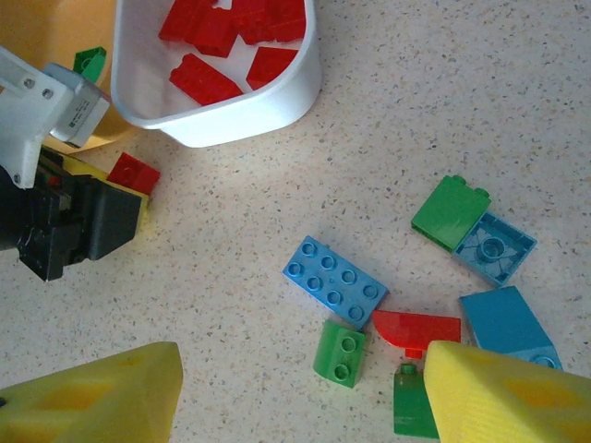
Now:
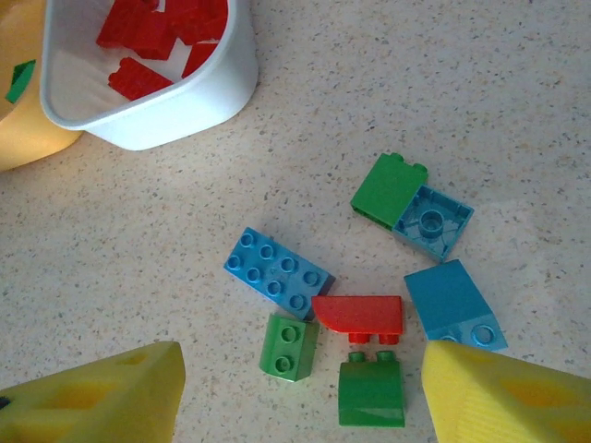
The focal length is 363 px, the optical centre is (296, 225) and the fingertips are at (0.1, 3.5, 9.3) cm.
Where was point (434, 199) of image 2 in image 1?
[496, 226]
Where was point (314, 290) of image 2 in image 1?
[372, 303]
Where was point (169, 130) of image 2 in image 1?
[230, 132]
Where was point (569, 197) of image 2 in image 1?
out of view
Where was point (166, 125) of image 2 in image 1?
[231, 129]
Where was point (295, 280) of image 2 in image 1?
[355, 292]
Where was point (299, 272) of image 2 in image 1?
[359, 285]
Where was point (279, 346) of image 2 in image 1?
[338, 354]
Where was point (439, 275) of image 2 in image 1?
[494, 300]
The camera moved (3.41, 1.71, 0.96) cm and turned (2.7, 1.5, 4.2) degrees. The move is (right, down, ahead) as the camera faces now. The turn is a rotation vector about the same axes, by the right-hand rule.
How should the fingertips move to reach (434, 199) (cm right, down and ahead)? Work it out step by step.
In image 1: (496, 226)
Lens distortion: small
Corrected for the turn = (496, 226) rotated by (-2.7, -1.5, -4.2) degrees = (484, 229)
Disparity in x = 484 - 434 = 50 px
Pixels from centre = 484 - 296 = 188 px
Depth = (focal length * move right - pixels from centre * move ahead) / disparity = (363 * 3.41 - 188 * 0.96) / 50 = (1237.83 - 180.48) / 50 = 1057.35 / 50 = 21.1 cm
Right of the camera = (x - centre x) * depth / focal length = (434 - 296) * 21.1 / 363 = 8.0 cm
Down from the camera = (y - centre y) * depth / focal length = (199 - 225) * 21.1 / 363 = -1.5 cm
From the fingertips = (right, down, depth) - fingertips = (8.0, -1.5, 21.1) - (0.1, 3.5, 9.3) = (7.9, -5.0, 11.8) cm
Between the fingers? no
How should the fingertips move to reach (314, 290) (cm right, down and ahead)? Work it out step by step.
In image 1: (372, 303)
Lens distortion: small
Corrected for the turn = (372, 303) rotated by (-2.7, -1.5, -4.2) degrees = (369, 315)
Disparity in x = 369 - 314 = 55 px
Pixels from centre = 369 - 296 = 73 px
Depth = (focal length * move right - pixels from centre * move ahead) / disparity = (363 * 3.41 - 73 * 0.96) / 55 = (1237.83 - 70.08) / 55 = 1167.75 / 55 = 21.2 cm
Right of the camera = (x - centre x) * depth / focal length = (314 - 296) * 21.2 / 363 = 1.1 cm
Down from the camera = (y - centre y) * depth / focal length = (290 - 225) * 21.2 / 363 = 3.8 cm
From the fingertips = (right, down, depth) - fingertips = (1.1, 3.8, 21.2) - (0.1, 3.5, 9.3) = (1.0, 0.3, 11.9) cm
Between the fingers? no
